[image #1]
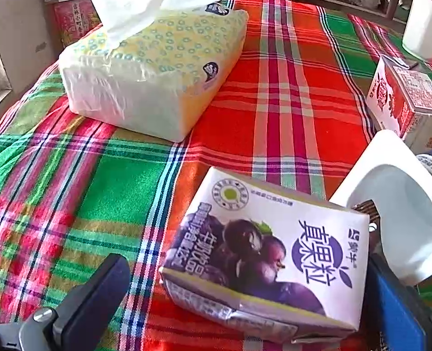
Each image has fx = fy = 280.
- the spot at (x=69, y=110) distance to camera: 19 centimetres
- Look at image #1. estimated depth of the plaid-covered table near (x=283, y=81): 22 centimetres
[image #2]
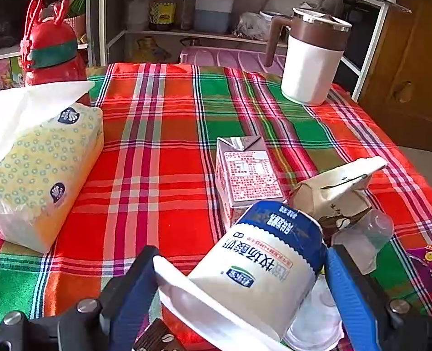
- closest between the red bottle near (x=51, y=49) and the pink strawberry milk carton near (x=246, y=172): The pink strawberry milk carton
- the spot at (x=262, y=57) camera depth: 112 centimetres
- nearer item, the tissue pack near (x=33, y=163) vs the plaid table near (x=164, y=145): The tissue pack
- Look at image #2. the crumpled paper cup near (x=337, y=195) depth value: 20 centimetres
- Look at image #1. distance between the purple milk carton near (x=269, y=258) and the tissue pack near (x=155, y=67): 11 centimetres
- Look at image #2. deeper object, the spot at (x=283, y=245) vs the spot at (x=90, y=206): The spot at (x=90, y=206)
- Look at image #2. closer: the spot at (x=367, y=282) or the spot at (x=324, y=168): The spot at (x=367, y=282)
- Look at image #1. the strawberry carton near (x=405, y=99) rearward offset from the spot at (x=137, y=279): 2 centimetres
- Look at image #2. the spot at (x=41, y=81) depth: 24 centimetres
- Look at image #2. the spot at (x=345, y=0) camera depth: 109 centimetres
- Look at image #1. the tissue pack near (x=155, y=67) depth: 14 centimetres
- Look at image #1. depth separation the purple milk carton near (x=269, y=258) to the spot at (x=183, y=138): 8 centimetres
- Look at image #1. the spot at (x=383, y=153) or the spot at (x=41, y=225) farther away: The spot at (x=41, y=225)
